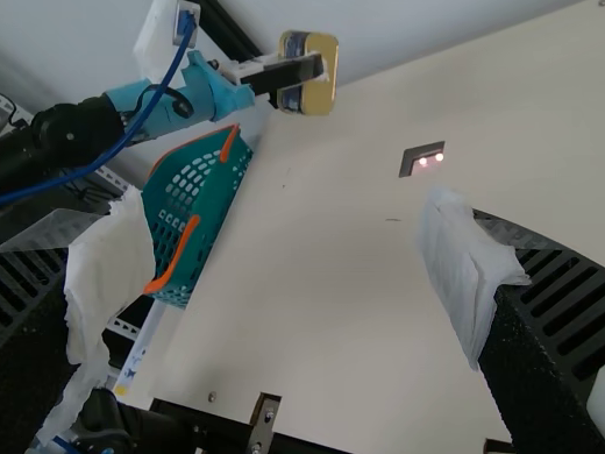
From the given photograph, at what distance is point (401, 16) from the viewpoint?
2.408 feet

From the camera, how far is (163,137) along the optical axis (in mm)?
1268

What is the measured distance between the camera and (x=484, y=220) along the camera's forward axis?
0.329ft

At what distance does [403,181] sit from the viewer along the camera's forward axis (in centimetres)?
62.3

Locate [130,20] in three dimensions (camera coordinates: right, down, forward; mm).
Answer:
(-351, -423, 931)

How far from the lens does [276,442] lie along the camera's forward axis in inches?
20.80

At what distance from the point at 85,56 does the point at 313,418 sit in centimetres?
98.7

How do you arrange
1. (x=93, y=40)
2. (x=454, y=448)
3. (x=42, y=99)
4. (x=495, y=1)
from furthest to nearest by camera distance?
(x=42, y=99)
(x=93, y=40)
(x=495, y=1)
(x=454, y=448)

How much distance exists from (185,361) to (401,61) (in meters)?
0.622

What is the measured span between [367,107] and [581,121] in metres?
0.343

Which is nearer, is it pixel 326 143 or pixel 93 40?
pixel 326 143

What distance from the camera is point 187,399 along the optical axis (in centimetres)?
65.9

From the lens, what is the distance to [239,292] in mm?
714

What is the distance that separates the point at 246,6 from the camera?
81.6 cm

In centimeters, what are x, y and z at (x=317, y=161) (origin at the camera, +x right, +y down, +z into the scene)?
(2.5, -11.1, 77.0)

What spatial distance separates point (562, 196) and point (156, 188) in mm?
823

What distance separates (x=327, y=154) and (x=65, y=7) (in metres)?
0.668

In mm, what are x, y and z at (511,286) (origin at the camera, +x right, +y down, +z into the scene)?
(39, 11, 84)

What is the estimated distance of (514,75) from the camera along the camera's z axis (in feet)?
1.947

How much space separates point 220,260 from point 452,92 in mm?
460

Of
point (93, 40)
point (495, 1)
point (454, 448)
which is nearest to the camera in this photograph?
point (454, 448)

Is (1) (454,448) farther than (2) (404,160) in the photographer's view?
No

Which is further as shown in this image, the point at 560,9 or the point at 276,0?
the point at 276,0
